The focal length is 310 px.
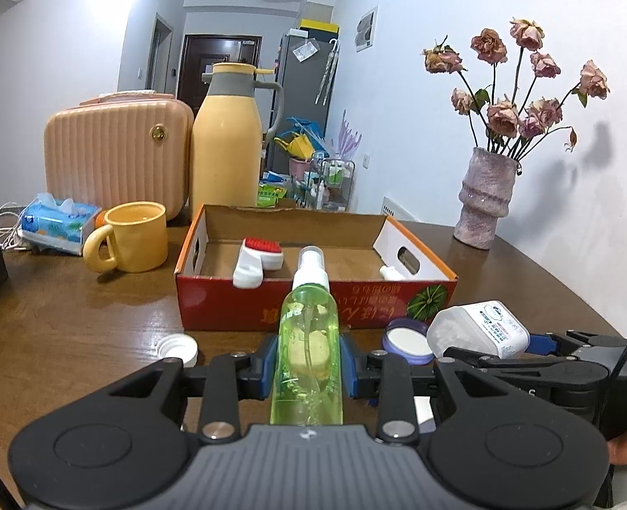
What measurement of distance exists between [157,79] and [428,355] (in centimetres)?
430.4

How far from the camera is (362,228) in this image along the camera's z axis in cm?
55.1

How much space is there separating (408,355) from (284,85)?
301.4 cm

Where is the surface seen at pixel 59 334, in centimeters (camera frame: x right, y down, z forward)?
(-28.7, 8.7, 25.2)

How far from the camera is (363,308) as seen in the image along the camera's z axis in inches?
13.36

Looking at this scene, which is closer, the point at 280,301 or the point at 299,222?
the point at 280,301

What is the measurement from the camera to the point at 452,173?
1139mm

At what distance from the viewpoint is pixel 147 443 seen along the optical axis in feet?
0.157

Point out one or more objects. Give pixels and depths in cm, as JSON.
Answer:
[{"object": "green spray bottle", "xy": [308, 340], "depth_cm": 13.4}, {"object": "yellow mug", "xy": [131, 237], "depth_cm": 36.5}, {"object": "red cardboard box", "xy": [228, 307], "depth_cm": 30.2}, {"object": "flower vase", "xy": [484, 196], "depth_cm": 63.8}, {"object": "purple-rimmed lid", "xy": [410, 340], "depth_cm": 34.4}]

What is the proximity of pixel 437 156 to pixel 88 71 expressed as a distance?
281.3 centimetres

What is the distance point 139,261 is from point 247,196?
0.254 m

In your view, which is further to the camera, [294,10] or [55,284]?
[294,10]

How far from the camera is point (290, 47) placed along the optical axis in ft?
8.304

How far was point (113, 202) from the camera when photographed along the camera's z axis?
1.593ft

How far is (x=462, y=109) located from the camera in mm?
623

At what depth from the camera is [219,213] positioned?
48.3 centimetres

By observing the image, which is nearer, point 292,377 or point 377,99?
point 292,377

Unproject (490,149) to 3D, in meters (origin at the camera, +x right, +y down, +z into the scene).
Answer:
(0.409, -0.245, 0.601)
